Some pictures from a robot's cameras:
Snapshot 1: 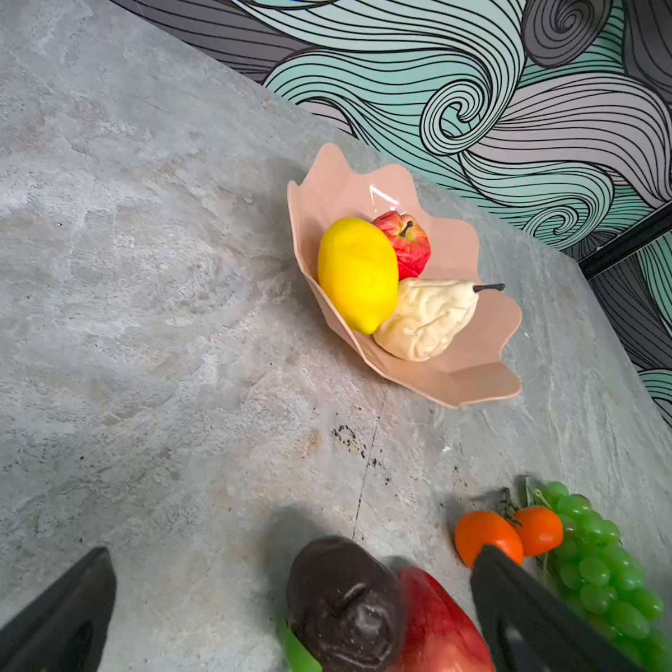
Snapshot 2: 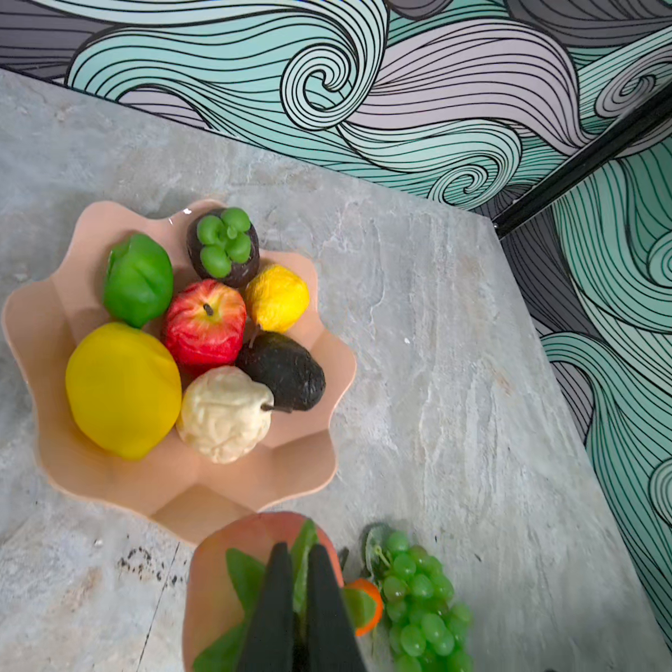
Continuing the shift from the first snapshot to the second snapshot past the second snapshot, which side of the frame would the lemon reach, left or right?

left

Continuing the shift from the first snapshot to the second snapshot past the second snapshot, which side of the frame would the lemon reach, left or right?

left

